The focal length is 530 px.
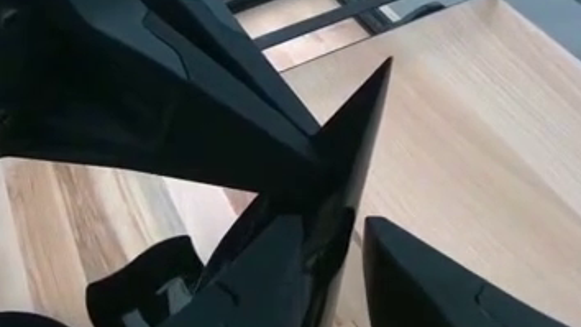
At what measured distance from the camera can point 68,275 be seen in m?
0.432

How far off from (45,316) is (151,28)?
13.49 inches

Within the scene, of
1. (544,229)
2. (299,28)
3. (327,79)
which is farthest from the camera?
(299,28)

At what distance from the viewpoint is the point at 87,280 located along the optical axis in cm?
42.9

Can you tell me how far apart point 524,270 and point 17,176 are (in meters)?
0.439

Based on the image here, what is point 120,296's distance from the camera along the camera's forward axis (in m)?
0.393

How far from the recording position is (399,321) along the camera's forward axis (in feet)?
0.275

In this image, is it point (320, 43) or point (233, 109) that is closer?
point (233, 109)

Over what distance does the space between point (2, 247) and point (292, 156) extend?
42.0 centimetres

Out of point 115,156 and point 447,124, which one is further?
point 447,124

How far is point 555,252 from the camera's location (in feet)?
0.893

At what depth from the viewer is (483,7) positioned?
0.386 metres

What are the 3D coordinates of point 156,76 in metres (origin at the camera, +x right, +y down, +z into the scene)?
(-0.028, -0.018, 0.110)

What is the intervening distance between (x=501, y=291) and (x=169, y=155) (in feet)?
0.247

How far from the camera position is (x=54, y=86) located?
0.391ft

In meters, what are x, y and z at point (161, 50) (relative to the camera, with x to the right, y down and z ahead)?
(-0.027, -0.024, 0.111)

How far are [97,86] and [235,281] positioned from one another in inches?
2.56

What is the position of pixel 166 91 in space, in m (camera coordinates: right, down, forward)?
(-0.026, -0.015, 0.112)

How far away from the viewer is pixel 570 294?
25.9cm

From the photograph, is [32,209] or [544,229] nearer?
[544,229]

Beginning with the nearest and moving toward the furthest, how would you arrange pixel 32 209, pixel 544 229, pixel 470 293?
1. pixel 470 293
2. pixel 544 229
3. pixel 32 209

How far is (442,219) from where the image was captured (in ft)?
0.941

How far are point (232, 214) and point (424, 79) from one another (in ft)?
0.670
